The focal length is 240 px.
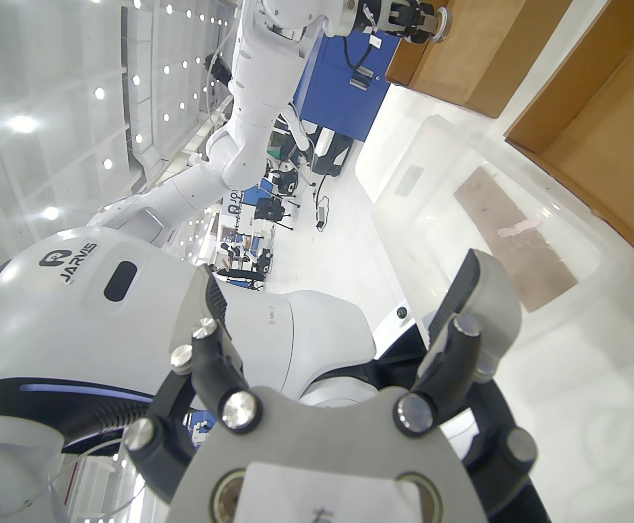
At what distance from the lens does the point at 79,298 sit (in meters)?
0.249

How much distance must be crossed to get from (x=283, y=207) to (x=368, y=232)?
1.556 metres

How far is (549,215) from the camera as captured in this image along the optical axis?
0.885 feet

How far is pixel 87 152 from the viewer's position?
333.4 cm

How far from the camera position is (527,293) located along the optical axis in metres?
0.278

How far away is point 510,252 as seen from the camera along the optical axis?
30.3 centimetres

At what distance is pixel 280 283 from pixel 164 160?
4311mm

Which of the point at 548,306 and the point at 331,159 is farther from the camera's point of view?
the point at 331,159

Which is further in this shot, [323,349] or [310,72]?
[310,72]

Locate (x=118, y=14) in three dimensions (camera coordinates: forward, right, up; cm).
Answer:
(306.5, -310.5, 348.7)

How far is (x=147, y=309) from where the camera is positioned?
30.4 centimetres

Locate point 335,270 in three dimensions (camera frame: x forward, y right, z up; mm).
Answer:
(2048, 100, -184)

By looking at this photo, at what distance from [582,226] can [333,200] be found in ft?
7.061

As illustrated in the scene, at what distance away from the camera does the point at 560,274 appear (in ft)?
0.821

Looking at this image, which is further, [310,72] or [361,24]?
[310,72]

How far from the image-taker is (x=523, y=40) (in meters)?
0.282

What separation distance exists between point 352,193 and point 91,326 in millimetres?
1914
